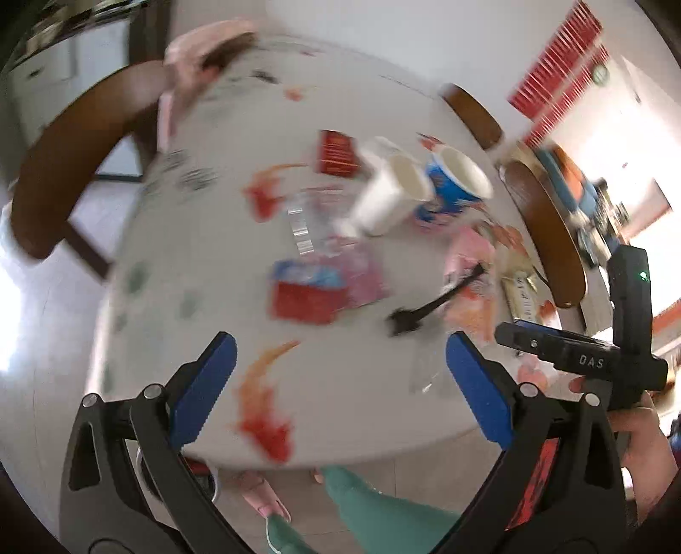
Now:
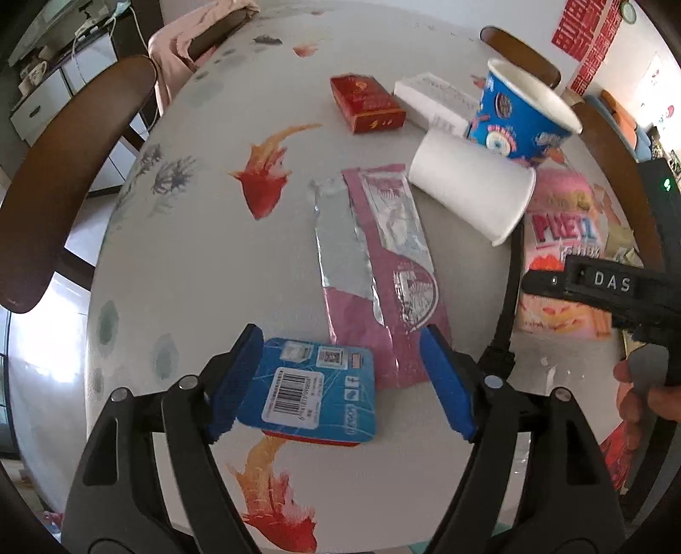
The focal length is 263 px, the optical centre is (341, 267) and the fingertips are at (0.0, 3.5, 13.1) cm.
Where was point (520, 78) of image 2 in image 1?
[457, 159]
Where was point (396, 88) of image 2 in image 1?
[361, 147]
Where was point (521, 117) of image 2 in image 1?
[447, 189]
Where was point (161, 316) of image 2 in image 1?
[187, 275]
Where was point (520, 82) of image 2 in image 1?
[454, 161]
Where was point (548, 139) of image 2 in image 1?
[465, 202]
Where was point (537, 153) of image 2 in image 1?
[455, 210]
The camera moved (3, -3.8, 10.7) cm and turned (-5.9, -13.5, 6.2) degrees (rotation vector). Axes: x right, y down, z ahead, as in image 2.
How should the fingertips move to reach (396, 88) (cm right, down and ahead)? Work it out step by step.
Match in image 1: (361, 147)
Lens distortion: too large to triangulate
Estimated depth ≈ 22.3 cm
Right of the camera ≈ 5.8 cm
Down from the camera ≈ -18.7 cm
From the fingertips = (right, down, depth) − fingertips = (5.8, -18.7, 22.3) − (0.0, 3.5, 13.1) = (5.8, -22.2, 9.2) cm
Is that point where the fingertips would close? no
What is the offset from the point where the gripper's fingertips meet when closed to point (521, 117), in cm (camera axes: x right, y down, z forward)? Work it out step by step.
Match in image 1: (447, 189)
Lens distortion: too large to triangulate
Estimated depth ≈ 13.4 cm
Right of the camera ≈ 13.2 cm
Down from the camera ≈ -10.9 cm
From the fingertips = (right, down, depth) − fingertips = (13.2, -10.9, 13.4) − (0.0, 3.5, 13.1) = (13.2, -14.4, 0.3) cm
Is that point where the fingertips would close? no
